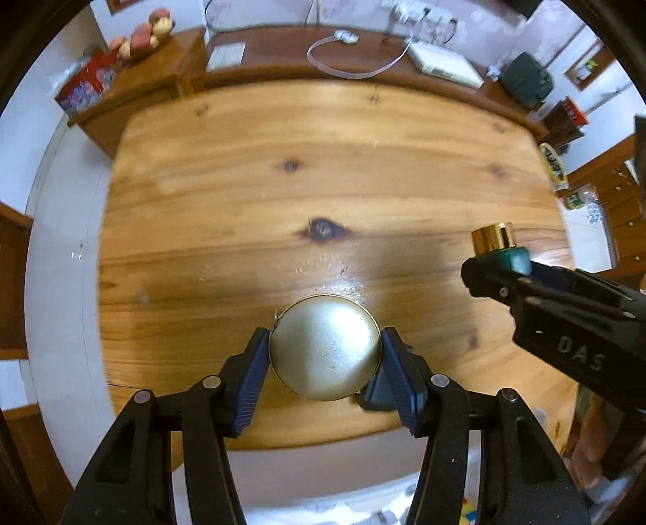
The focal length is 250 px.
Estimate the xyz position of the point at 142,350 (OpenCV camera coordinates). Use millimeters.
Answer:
(-162, 72, 169)

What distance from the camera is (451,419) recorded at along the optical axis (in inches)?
2.21

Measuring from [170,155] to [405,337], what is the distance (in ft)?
0.95

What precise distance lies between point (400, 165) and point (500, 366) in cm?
24.5

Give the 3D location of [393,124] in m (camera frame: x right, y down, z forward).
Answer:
(0.080, -0.166, 0.242)

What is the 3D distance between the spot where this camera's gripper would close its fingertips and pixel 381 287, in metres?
0.09

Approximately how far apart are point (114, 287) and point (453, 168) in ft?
1.25

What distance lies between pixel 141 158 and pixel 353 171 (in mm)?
231

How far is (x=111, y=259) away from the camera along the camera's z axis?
0.18 meters

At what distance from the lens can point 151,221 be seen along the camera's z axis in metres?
0.19

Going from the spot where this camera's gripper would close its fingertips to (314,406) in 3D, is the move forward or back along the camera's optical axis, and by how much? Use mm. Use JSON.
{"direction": "forward", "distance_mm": 52}

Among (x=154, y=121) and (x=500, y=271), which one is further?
(x=154, y=121)

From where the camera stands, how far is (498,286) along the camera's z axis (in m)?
0.10

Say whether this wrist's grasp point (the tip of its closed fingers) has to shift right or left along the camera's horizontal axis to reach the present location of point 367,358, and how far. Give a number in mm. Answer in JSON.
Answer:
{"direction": "right", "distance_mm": 20}

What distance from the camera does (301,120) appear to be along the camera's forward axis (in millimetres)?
227

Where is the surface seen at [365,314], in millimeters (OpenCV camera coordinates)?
(19, 21, 113)

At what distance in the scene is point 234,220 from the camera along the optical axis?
0.656 ft

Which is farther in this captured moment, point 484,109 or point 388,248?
point 484,109

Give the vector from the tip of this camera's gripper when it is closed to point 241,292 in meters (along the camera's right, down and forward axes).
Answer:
(-0.066, -0.016, 0.060)

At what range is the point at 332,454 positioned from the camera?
17.1cm

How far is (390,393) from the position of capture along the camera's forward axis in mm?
166

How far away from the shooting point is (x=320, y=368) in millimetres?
105

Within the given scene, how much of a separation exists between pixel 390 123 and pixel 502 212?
6.87 inches

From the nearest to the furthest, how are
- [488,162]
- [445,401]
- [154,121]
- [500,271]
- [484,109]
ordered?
1. [445,401]
2. [500,271]
3. [154,121]
4. [488,162]
5. [484,109]

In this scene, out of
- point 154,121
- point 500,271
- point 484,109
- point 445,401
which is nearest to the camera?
point 445,401

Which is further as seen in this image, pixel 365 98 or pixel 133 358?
pixel 365 98

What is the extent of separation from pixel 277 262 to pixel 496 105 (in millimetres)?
1201
